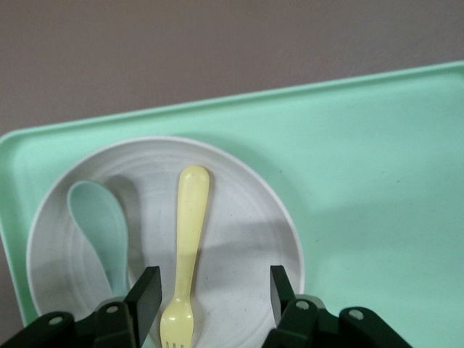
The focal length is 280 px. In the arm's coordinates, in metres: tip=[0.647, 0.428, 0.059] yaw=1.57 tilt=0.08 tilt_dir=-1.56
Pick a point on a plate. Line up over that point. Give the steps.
Plate: pixel (249, 235)
Going straight down, the gripper lands at: (224, 244)
Offset right in the image ≈ 0.018 m
Offset up in the image ≈ 0.008 m
Image right, in the arm's axes = (cos(yaw), sin(yaw)) = (cos(1.57), sin(1.57)) = (0.001, 1.000)
Image up, in the arm's axes = (-sin(yaw), cos(yaw)) = (-1.000, 0.001)
Move = offset right × image right + offset up × image up = 0.018 × (0.001, 1.000) + 0.008 × (-1.000, 0.001) = (-0.008, 0.018) m
Goal = tip + move = (0.647, 0.428) + (-0.008, 0.018) = (0.639, 0.446) m
Distance to move = √((-0.008)² + 0.018²) = 0.01970 m
Lined up already (within 0.02 m)? 0.01970 < 0.02, so yes
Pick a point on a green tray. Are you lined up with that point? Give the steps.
Green tray: pixel (359, 155)
Going straight down, the gripper lands at: (224, 244)
Offset right in the image ≈ 0.100 m
Offset up in the image ≈ 0.068 m
Image right, in the arm's axes = (cos(yaw), sin(yaw)) = (cos(1.57), sin(1.57)) = (0.001, 1.000)
Image up, in the arm's axes = (-sin(yaw), cos(yaw)) = (-1.000, 0.001)
Move = offset right × image right + offset up × image up = 0.100 × (0.001, 1.000) + 0.068 × (-1.000, 0.001) = (-0.068, 0.100) m
Goal = tip + move = (0.647, 0.428) + (-0.068, 0.100) = (0.579, 0.528) m
Distance to move = √((-0.068)² + 0.100²) = 0.121 m
Lined up (within 0.02 m)? 0.121 ≥ 0.02, so no
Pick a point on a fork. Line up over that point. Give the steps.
Fork: pixel (176, 326)
Going straight down, the gripper lands at: (224, 244)
Offset right in the image ≈ -0.037 m
Offset up in the image ≈ -0.062 m
Image right, in the arm's axes = (cos(yaw), sin(yaw)) = (cos(1.57), sin(1.57)) = (0.001, 1.000)
Image up, in the arm's axes = (-sin(yaw), cos(yaw)) = (-1.000, 0.001)
Move = offset right × image right + offset up × image up = -0.037 × (0.001, 1.000) + (-0.062) × (-1.000, 0.001) = (0.062, -0.037) m
Goal = tip + move = (0.647, 0.428) + (0.062, -0.037) = (0.709, 0.391) m
Distance to move = √(0.062² + (-0.037)²) = 0.072 m
Lined up already (within 0.02 m)? 0.072 ≥ 0.02, so no
